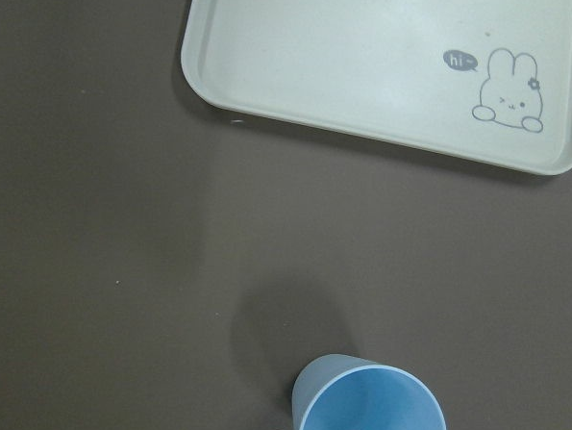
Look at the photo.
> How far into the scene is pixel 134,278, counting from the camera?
28.7 centimetres
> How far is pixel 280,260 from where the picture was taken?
30.4 centimetres
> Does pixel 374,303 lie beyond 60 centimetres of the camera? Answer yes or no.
no
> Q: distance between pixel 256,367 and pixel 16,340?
14.9 centimetres
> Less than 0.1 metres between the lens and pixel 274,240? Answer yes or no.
no
